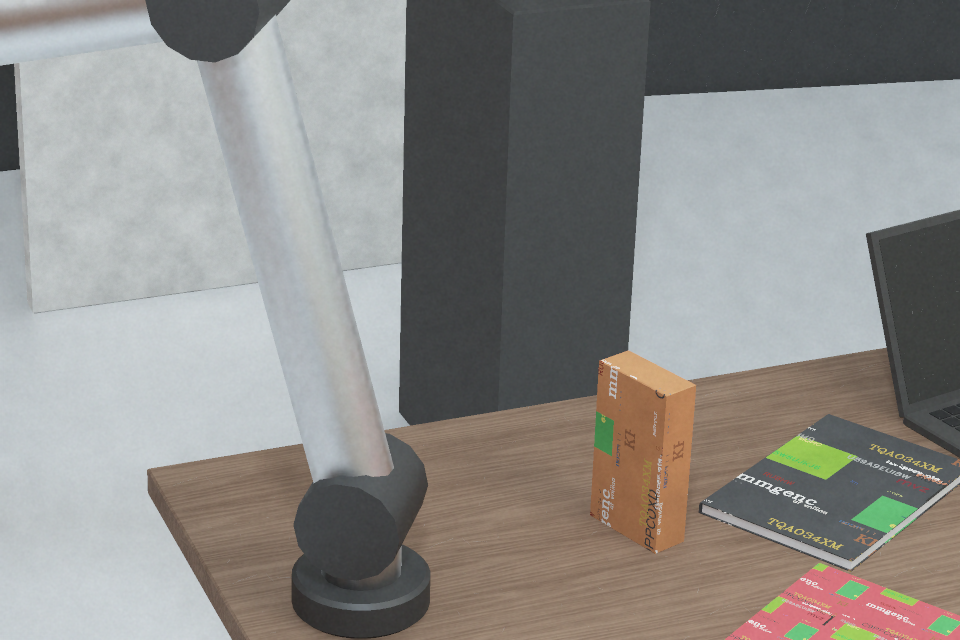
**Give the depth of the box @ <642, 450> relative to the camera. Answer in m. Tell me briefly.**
The depth is 2.15 m.

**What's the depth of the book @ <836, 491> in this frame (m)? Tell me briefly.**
Roughly 2.27 m.

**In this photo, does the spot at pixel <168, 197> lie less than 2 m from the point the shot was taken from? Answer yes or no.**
No.

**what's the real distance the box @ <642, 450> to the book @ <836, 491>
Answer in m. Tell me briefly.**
Around 0.23 m, point to point.

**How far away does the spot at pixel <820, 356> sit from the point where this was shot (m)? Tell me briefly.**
4.51 m from the camera.

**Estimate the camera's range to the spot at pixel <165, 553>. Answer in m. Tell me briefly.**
Looks like 3.78 m.

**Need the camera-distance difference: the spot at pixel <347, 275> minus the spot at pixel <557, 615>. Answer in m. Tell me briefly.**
Around 2.71 m deeper.

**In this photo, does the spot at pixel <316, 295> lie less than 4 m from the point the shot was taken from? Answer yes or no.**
Yes.

